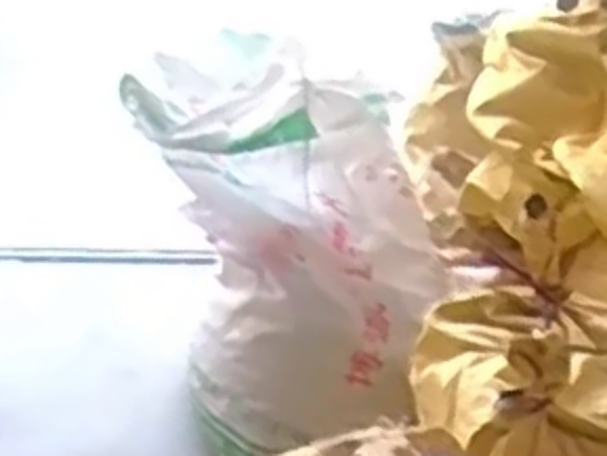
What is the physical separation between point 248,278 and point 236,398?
185 millimetres

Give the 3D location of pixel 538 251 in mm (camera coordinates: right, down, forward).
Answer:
(230, 22, 1257)

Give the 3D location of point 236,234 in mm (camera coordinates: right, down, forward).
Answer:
(-106, 10, 1965)

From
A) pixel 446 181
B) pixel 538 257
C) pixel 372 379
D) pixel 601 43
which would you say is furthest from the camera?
pixel 446 181

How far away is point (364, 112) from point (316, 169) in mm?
126

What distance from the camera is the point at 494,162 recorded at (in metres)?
1.79

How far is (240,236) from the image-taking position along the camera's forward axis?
1957 millimetres

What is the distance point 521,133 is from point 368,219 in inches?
9.48

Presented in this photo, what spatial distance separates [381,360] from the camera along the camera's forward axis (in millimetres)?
1833

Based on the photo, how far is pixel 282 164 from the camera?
5.931 ft

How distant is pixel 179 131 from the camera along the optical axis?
1802 millimetres

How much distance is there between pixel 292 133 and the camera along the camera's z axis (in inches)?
67.33

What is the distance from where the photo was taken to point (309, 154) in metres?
1.72

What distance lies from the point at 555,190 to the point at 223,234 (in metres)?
0.58

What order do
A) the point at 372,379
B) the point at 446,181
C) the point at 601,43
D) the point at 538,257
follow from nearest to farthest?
the point at 538,257
the point at 601,43
the point at 372,379
the point at 446,181

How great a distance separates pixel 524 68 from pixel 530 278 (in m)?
0.73

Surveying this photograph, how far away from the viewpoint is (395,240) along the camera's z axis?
184.0 cm

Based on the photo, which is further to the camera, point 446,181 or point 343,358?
point 446,181

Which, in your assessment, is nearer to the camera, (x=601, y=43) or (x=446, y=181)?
(x=601, y=43)

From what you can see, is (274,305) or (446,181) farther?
(446,181)

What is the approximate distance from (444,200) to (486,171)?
1.182 ft

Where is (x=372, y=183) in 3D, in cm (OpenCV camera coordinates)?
(9.4, -6.1, 172.2)

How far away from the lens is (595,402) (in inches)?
43.17
